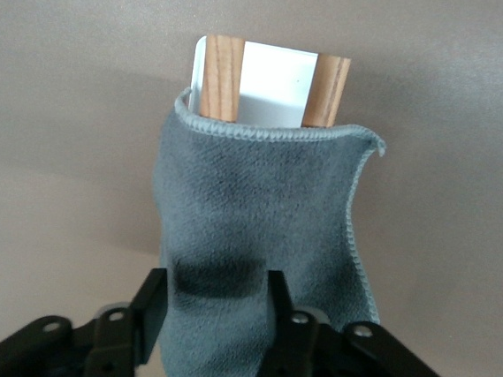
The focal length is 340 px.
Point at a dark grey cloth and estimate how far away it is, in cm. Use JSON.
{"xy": [255, 200], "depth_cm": 15.3}
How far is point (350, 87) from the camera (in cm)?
25.3
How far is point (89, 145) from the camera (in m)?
0.281
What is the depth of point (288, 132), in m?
0.145
